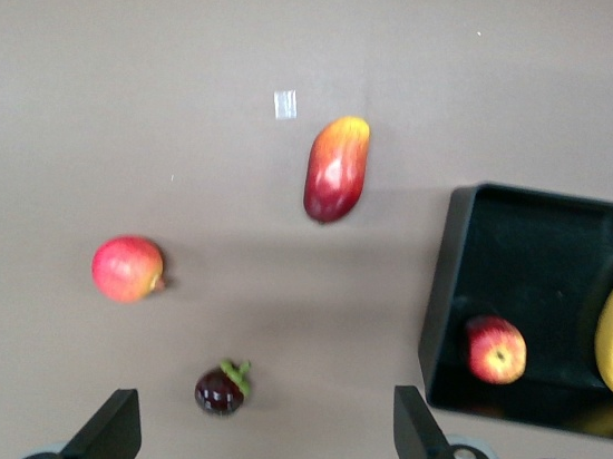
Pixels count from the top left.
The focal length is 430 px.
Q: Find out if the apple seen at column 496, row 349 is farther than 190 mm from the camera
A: Yes
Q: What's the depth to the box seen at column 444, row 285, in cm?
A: Approximately 46.3 cm
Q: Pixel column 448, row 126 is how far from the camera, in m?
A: Approximately 0.496 m
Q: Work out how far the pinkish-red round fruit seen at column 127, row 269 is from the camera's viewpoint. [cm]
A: Approximately 48.0 cm
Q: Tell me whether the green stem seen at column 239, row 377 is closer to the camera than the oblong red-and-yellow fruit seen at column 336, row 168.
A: No
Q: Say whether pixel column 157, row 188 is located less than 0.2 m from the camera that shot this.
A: No
